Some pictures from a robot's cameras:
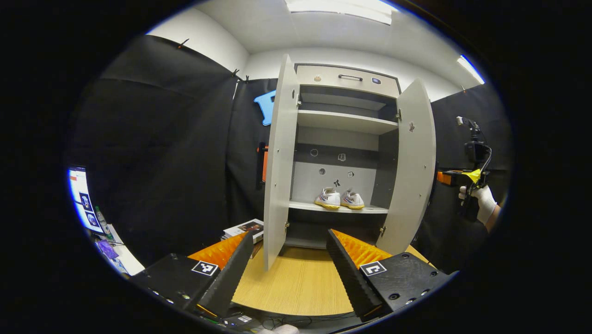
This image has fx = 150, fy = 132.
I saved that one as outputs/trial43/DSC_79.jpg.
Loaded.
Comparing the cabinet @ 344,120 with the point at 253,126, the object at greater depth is the point at 253,126.
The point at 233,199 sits one hundred seven centimetres from the camera.
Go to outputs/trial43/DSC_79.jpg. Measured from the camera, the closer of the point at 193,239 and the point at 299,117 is the point at 299,117.
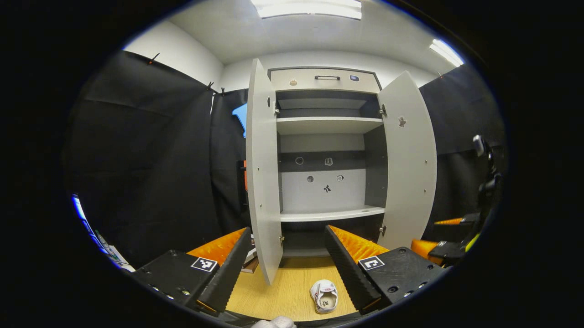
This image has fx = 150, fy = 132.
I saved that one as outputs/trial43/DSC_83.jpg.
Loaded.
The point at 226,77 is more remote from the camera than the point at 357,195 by sixty-four centimetres.
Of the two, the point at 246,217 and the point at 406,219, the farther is the point at 246,217.
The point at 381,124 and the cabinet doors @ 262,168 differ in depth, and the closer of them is the cabinet doors @ 262,168.
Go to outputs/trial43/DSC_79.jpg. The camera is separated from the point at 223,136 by ninety-nine centimetres.
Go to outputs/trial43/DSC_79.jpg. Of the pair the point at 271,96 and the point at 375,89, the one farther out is the point at 271,96.
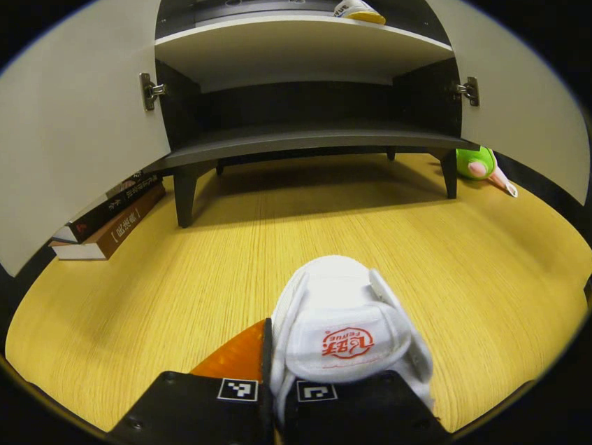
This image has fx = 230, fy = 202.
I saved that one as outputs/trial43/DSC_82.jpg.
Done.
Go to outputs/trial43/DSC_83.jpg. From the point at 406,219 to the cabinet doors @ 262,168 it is fifty centimetres.
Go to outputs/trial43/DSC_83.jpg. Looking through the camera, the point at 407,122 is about thirty-five centimetres away.
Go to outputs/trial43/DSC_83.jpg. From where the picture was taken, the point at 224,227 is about ninety-five centimetres away.
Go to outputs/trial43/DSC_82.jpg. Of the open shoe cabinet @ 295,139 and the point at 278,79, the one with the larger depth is the point at 278,79.
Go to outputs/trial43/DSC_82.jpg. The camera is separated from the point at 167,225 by thirty-two centimetres.
